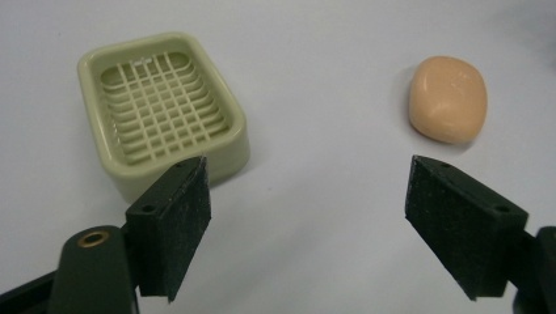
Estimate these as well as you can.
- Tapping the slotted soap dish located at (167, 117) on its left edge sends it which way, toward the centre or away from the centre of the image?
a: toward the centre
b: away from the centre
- a
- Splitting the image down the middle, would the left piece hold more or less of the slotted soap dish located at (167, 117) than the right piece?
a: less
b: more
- b
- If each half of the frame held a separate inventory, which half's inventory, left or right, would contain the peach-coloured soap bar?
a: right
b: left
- a
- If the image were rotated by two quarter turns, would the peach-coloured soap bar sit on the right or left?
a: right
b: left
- b
